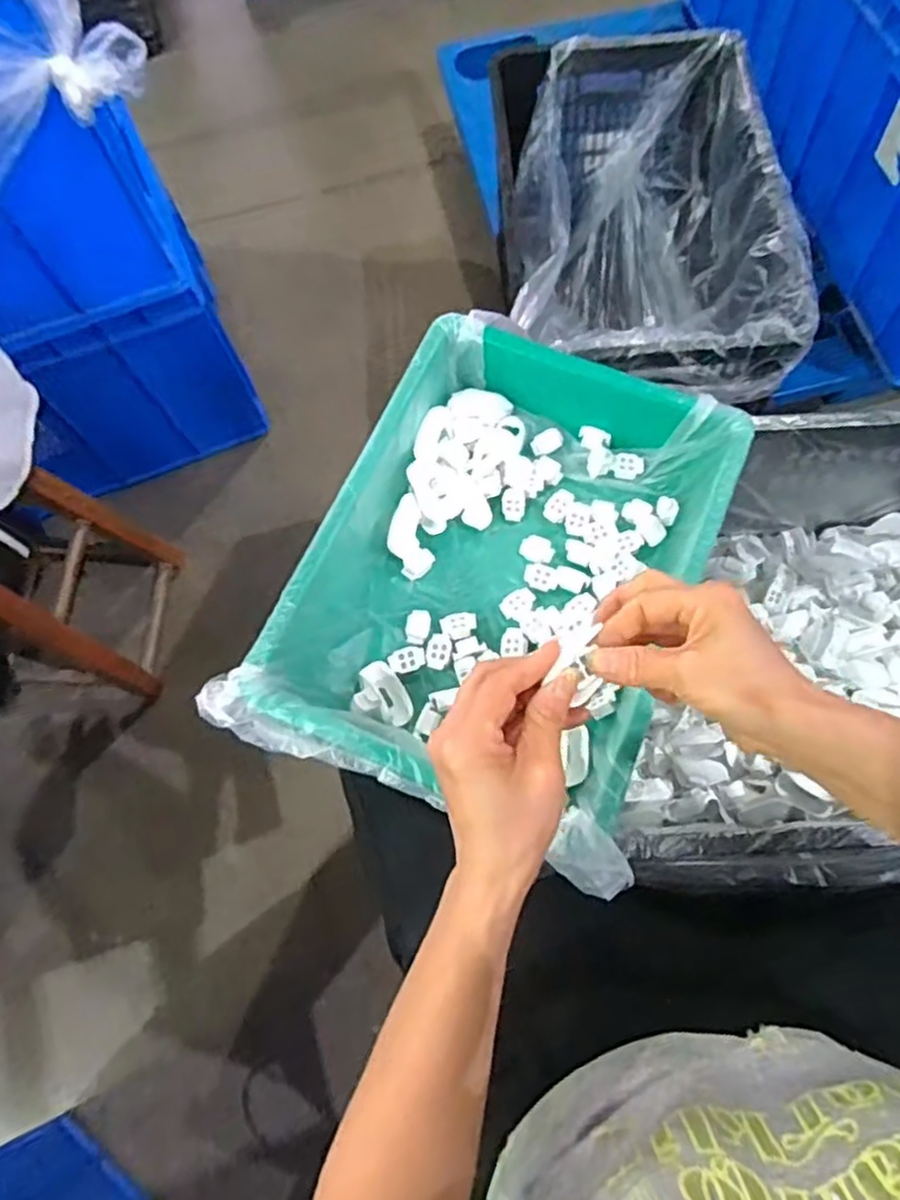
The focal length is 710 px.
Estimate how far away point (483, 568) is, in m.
0.498
